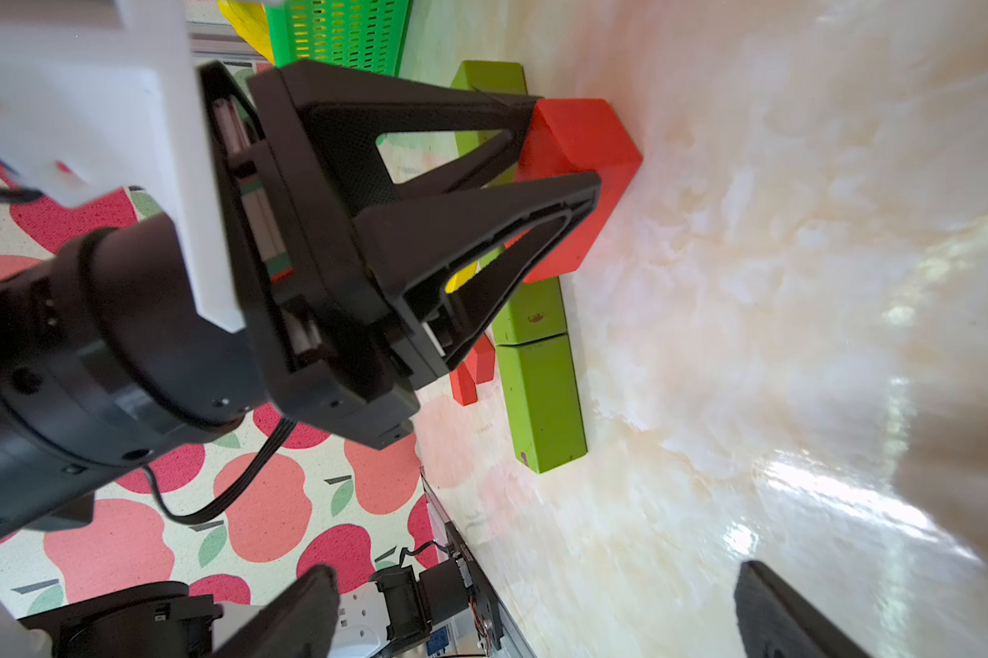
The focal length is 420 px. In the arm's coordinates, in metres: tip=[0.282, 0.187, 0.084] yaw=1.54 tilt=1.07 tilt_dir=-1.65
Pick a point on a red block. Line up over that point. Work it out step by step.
Red block: pixel (580, 139)
Going straight down, the gripper lands at: (757, 475)
Error right in the picture ≈ -0.067 m
Error up in the picture ≈ 0.089 m
Picture right, in the arm's axes = (cos(yaw), sin(yaw)) = (cos(1.54), sin(1.54)) = (0.031, 1.000)
Picture up, in the arm's axes = (-sin(yaw), cos(yaw)) = (-1.000, 0.031)
Move = error right × picture right + error up × picture up = -0.067 × (0.031, 1.000) + 0.089 × (-1.000, 0.031) = (-0.091, -0.064) m
New position = tip + move = (0.282, 0.187) + (-0.091, -0.064) = (0.191, 0.123) m
Distance to move = √((-0.091)² + (-0.064)²) = 0.111 m
Lined up already (within 0.02 m)? 0.111 ≥ 0.02, so no
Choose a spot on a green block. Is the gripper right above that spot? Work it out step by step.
Green block: pixel (534, 365)
Going straight down, the gripper lands at: (757, 475)
Error right in the picture ≈ -0.102 m
Error up in the picture ≈ -0.003 m
Picture right, in the arm's axes = (cos(yaw), sin(yaw)) = (cos(1.54), sin(1.54)) = (0.031, 1.000)
Picture up, in the arm's axes = (-sin(yaw), cos(yaw)) = (-1.000, 0.031)
Move = error right × picture right + error up × picture up = -0.102 × (0.031, 1.000) + (-0.003) × (-1.000, 0.031) = (0.000, -0.102) m
New position = tip + move = (0.282, 0.187) + (0.000, -0.102) = (0.282, 0.085) m
Distance to move = √(0.000² + (-0.102)²) = 0.102 m
Lined up (within 0.02 m)? 0.102 ≥ 0.02, so no
